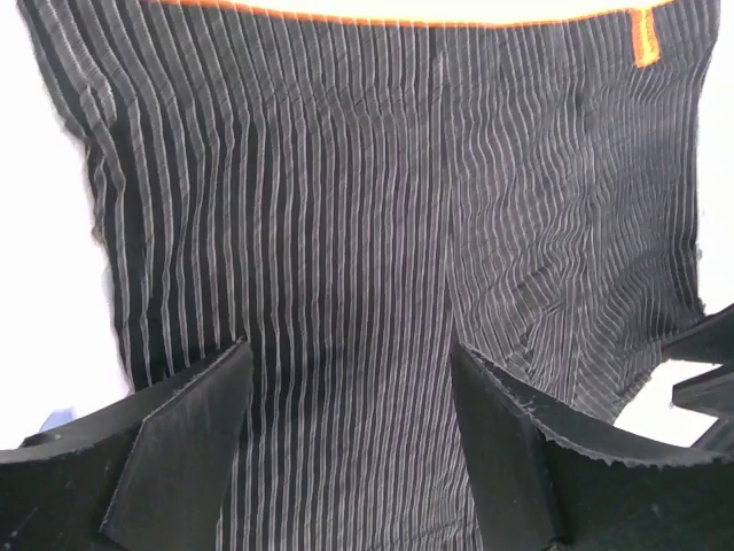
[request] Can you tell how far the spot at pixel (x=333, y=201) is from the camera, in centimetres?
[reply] The spot at pixel (x=333, y=201) sits about 16.0 centimetres away.
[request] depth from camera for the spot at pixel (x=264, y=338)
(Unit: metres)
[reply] The spot at pixel (x=264, y=338) sits about 0.154 metres away.
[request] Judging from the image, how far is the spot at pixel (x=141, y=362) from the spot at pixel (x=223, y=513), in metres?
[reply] Straight line: 0.065 metres.
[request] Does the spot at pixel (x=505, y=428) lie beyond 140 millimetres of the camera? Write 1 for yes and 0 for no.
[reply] 0
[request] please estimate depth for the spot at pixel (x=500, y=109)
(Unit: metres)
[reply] About 0.196 metres from the camera.
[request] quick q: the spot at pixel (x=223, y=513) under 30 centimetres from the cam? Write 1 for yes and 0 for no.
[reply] 1
